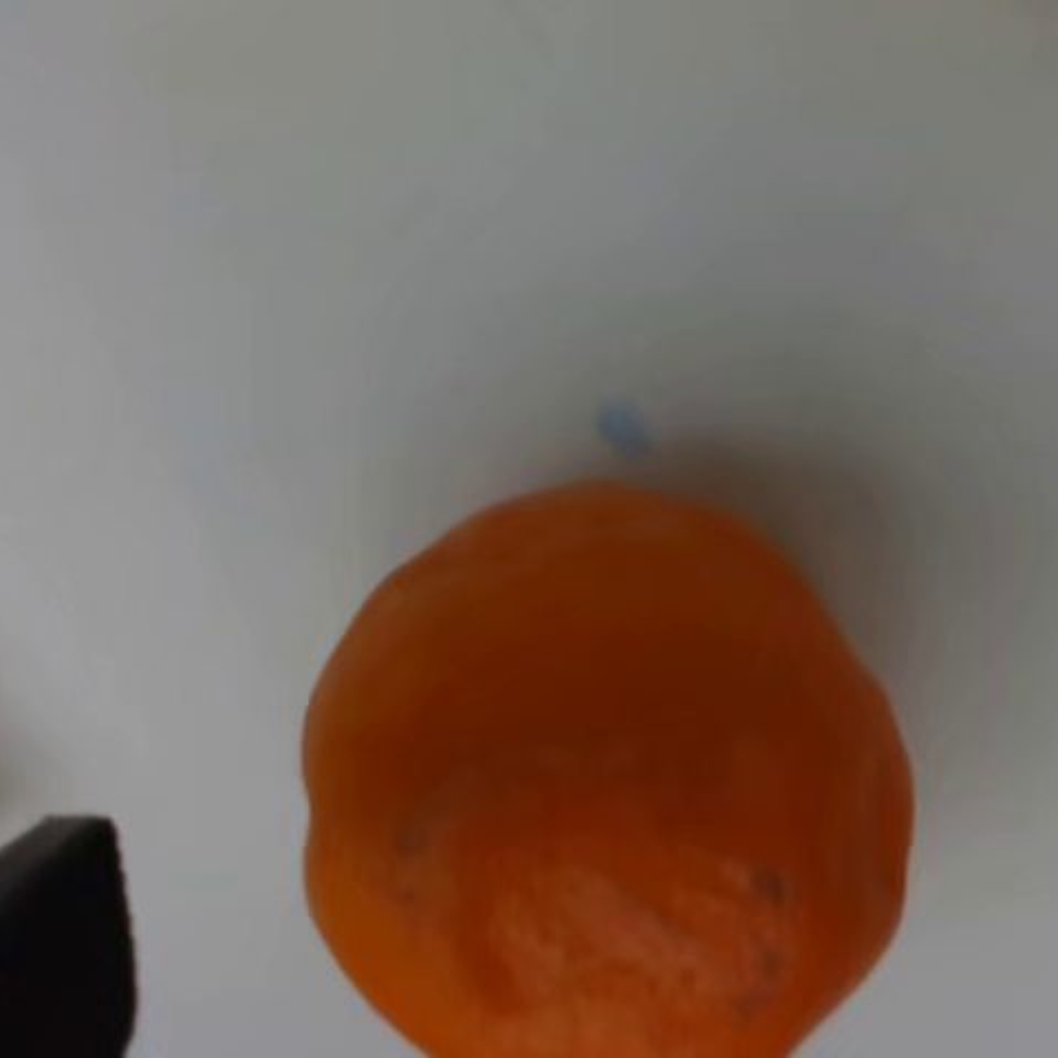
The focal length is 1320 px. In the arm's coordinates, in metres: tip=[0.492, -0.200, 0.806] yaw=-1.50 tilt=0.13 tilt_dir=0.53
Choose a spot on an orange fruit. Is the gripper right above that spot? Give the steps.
Orange fruit: at (602, 748)
Spot straight below the gripper: (646, 766)
Offset right in the picture ≈ -0.005 m
Offset up in the picture ≈ 0.001 m
Picture right, in the arm's axes = (cos(yaw), sin(yaw)) = (cos(-1.50), sin(-1.50)) = (0.071, -0.997)
Picture up, in the arm's axes = (-sin(yaw), cos(yaw)) = (0.997, 0.071)
Move = offset right · picture right + offset up · picture up = -0.005 · (0.071, -0.997) + 0.001 · (0.997, 0.071) = (0.001, 0.005) m
Goal = tip + move = (0.492, -0.200) + (0.001, 0.005) = (0.493, -0.195) m
Distance to move = √(0.001² + 0.005²) = 0.005 m
Lined up (within 0.02 m)? 0.005 < 0.02, so yes
